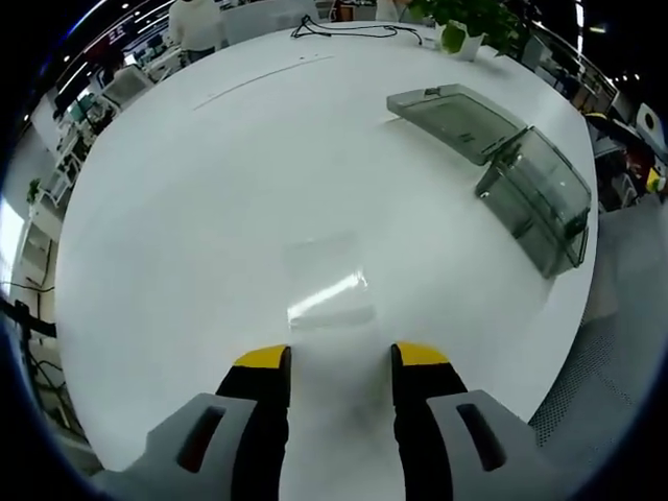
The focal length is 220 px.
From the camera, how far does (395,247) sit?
146mm

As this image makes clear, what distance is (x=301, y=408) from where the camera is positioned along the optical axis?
0.105 metres

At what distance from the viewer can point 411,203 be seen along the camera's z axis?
0.161 m

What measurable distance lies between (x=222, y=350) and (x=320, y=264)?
0.088m

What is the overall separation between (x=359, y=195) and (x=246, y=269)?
98mm

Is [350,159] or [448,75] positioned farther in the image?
[448,75]

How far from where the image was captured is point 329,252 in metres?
0.145

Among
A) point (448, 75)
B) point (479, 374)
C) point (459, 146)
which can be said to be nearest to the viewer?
point (479, 374)

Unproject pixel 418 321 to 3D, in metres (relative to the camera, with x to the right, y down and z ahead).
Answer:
(0.049, 0.045, 0.126)

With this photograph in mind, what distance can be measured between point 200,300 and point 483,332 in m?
0.199

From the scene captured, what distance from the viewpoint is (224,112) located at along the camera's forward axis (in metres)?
0.232

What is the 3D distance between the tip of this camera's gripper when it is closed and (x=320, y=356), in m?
0.015

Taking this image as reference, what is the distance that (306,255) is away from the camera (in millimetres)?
145

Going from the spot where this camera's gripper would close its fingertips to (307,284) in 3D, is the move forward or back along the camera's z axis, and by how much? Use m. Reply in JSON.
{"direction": "forward", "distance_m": 0.021}

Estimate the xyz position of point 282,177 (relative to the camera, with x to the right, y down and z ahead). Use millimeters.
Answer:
(-47, -59, 173)

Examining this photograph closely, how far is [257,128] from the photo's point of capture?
206mm

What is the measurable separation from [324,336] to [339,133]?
18.2 cm

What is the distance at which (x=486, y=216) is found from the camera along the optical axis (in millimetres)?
156

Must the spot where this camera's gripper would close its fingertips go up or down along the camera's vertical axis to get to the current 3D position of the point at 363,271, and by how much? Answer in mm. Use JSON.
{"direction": "up", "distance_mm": 44}

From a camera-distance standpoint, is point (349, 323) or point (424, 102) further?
point (424, 102)

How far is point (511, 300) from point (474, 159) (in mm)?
115

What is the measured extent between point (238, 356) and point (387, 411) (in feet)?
0.323

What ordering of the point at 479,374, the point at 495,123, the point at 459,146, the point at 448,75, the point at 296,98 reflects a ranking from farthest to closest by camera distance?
the point at 448,75 → the point at 296,98 → the point at 495,123 → the point at 459,146 → the point at 479,374

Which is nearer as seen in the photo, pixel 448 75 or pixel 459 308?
pixel 459 308

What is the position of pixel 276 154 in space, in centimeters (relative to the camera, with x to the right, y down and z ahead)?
(-5.8, -8.7, 18.5)

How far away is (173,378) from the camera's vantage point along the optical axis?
4.18 inches

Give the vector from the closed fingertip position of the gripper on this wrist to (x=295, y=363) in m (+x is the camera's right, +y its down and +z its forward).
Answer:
(-0.029, 0.010, 0.001)
